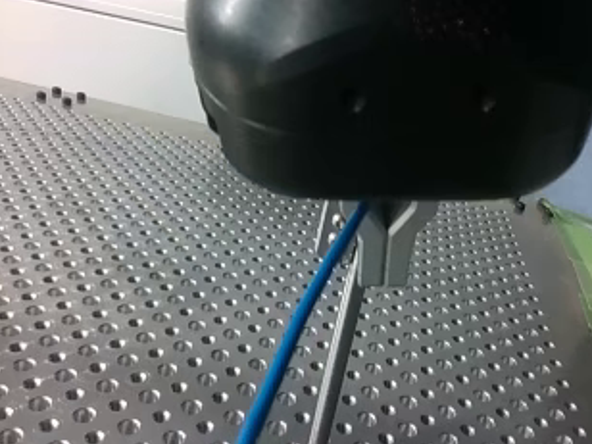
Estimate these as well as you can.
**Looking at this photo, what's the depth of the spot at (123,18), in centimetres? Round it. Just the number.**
113

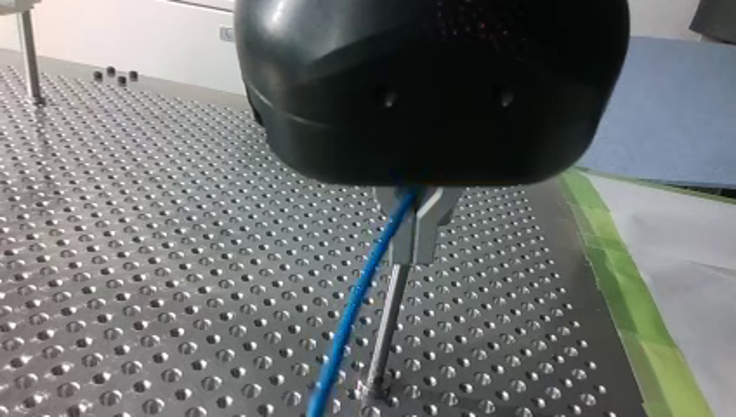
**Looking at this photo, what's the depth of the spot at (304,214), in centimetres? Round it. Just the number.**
43

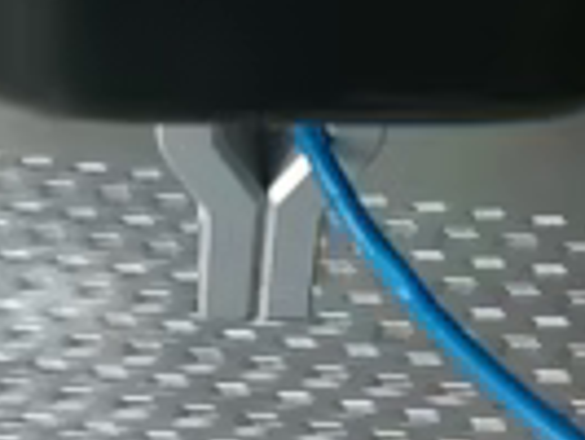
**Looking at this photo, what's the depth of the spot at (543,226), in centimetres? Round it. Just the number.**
47

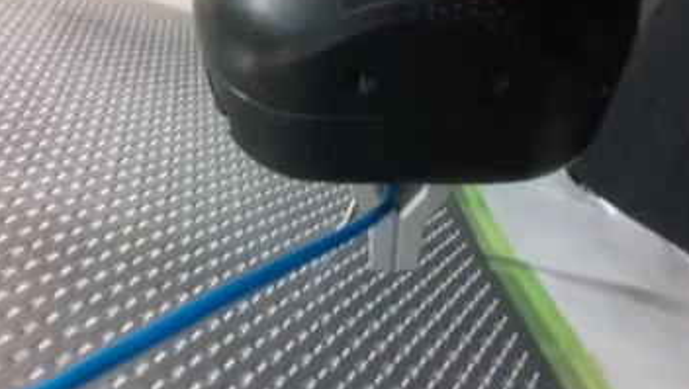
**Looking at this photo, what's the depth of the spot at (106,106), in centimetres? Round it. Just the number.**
55

